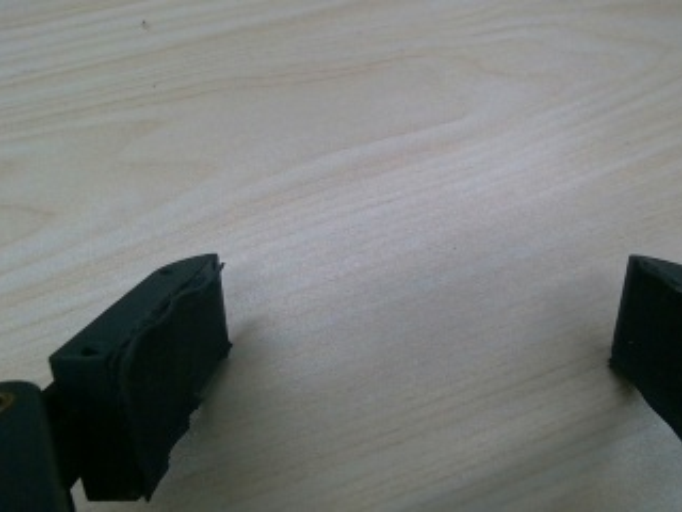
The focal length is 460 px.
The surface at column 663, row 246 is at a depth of 0.106 metres.
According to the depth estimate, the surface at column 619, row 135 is 0.122 metres from the camera.
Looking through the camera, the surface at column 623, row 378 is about 0.094 metres away.
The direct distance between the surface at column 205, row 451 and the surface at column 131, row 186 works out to 0.072 metres.
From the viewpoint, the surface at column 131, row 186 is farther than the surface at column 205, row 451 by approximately 0.032 metres.
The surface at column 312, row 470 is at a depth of 0.092 metres.
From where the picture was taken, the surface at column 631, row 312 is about 0.079 metres away.
